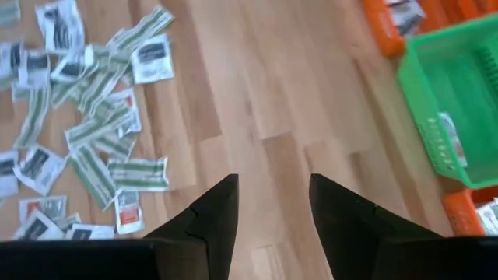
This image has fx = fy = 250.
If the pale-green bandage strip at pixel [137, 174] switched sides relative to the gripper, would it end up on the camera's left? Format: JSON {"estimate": "no"}
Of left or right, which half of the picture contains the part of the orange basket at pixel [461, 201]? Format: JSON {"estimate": "right"}
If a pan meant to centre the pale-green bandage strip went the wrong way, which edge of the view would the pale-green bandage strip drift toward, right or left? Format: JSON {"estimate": "left"}
